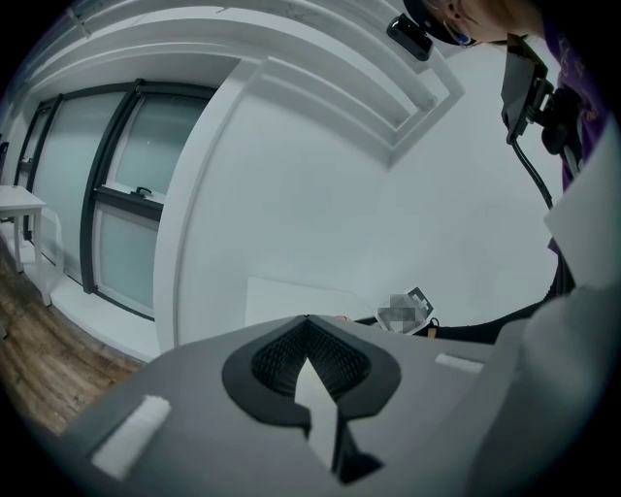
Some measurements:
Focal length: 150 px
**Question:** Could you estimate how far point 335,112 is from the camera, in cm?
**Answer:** 63.9 cm or so.

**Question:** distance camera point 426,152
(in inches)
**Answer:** Roughly 23.0 in.

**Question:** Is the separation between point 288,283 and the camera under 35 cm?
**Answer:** no

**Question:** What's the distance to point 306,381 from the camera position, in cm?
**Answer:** 22.2 cm or so.

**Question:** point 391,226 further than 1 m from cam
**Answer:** no

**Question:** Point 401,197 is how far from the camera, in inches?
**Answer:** I'd say 27.8 in.

